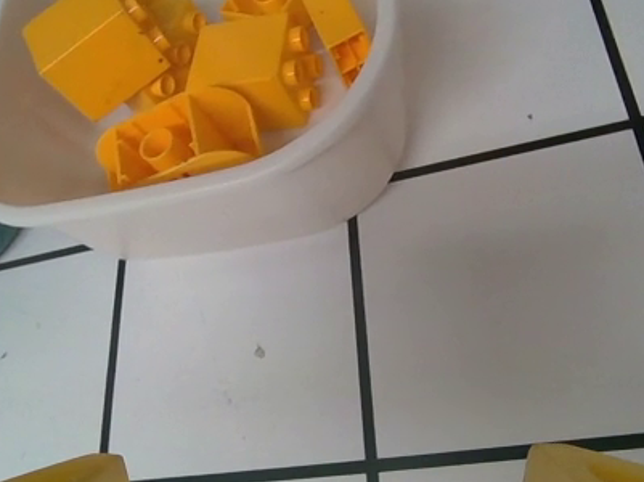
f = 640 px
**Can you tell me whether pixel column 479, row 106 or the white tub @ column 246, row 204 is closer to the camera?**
The white tub @ column 246, row 204

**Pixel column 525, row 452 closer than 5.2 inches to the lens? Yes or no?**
No

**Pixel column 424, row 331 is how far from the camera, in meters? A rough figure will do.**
0.21 meters

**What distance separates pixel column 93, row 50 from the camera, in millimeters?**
227 millimeters

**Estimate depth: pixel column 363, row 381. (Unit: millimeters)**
206 millimeters

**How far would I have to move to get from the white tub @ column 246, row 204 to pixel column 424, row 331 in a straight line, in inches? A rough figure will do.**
3 inches

